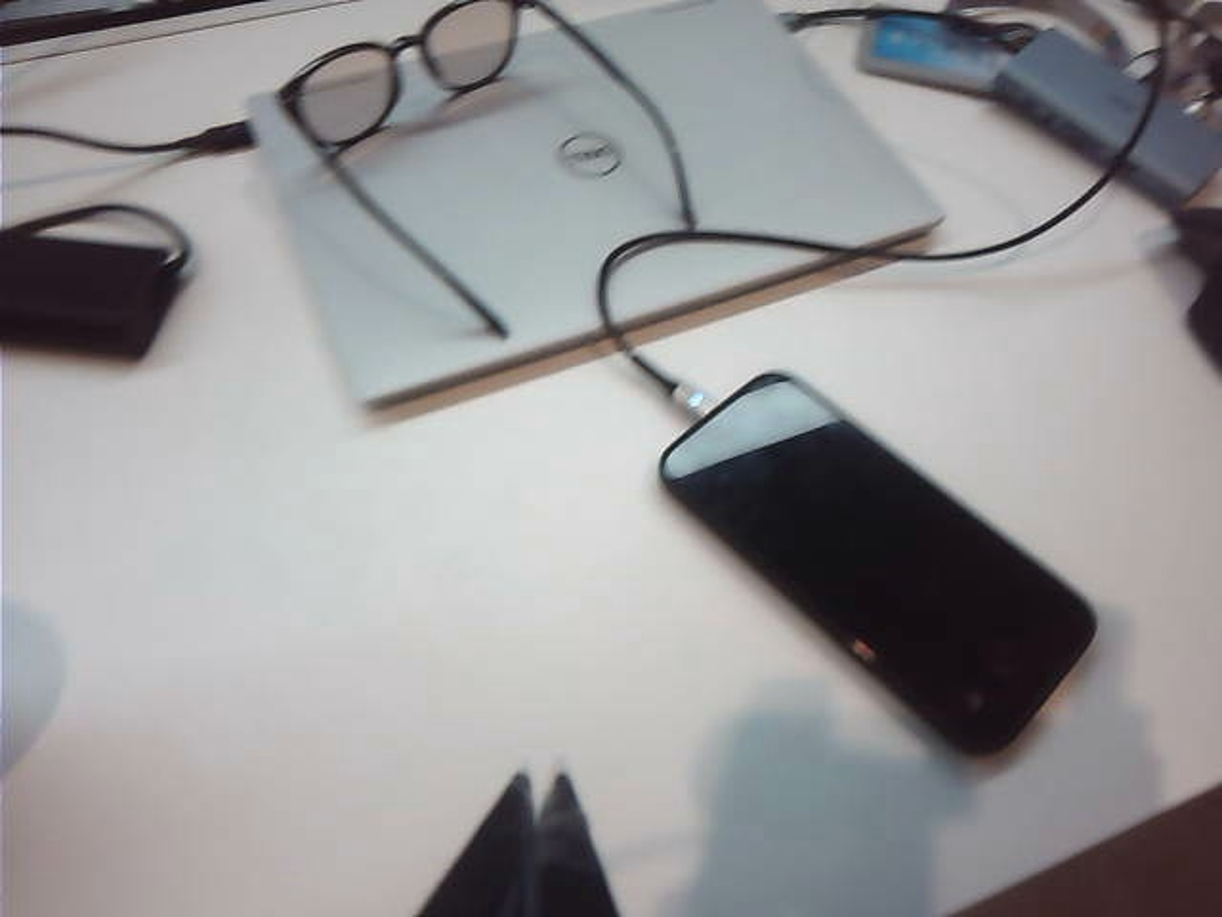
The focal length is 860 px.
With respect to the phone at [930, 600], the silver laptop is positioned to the left in the frame.
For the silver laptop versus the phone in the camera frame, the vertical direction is up.
